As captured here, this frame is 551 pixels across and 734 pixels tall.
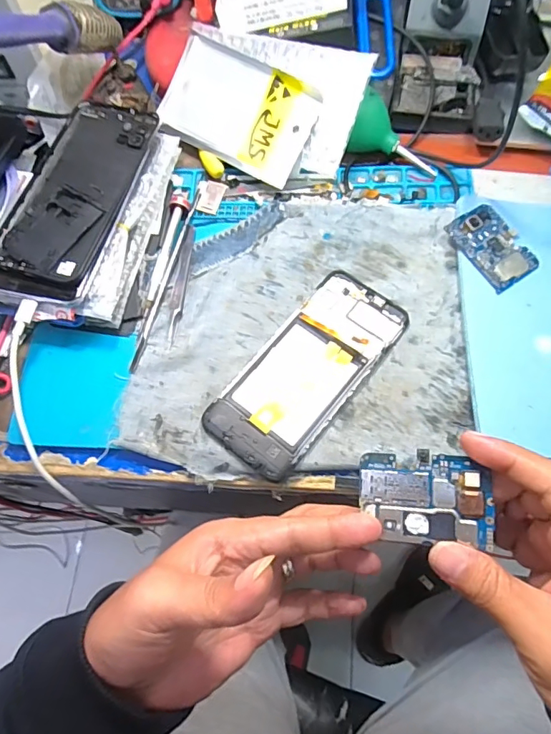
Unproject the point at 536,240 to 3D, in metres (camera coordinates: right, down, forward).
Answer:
(0.205, -0.099, 0.373)

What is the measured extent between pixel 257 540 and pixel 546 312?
267mm

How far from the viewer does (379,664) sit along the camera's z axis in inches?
35.37

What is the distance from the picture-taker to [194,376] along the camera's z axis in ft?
1.15

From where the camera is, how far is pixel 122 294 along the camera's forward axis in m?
0.36

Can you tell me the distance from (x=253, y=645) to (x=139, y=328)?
0.751 ft

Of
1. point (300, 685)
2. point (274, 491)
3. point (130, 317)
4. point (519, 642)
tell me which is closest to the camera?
point (519, 642)

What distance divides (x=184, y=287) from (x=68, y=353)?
0.10 meters

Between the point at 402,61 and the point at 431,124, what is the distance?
69 millimetres

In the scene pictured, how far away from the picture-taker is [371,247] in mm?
384

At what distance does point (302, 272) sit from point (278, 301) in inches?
1.26

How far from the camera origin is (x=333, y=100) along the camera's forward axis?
14.58 inches

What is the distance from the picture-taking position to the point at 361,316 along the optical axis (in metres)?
0.36

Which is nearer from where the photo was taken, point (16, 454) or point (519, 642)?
point (519, 642)

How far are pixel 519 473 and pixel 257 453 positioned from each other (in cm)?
15.9

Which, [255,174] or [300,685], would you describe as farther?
[300,685]

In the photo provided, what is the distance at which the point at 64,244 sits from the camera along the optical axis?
0.34m

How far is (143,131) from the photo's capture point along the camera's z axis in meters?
0.38

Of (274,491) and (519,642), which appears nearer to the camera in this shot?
(519,642)

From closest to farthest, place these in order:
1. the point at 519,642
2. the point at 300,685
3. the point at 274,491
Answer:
the point at 519,642 < the point at 274,491 < the point at 300,685

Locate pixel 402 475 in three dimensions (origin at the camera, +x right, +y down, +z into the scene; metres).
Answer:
(0.067, 0.057, 0.250)

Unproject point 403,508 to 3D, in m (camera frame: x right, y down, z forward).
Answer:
(0.067, 0.074, 0.248)

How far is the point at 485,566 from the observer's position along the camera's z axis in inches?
8.97
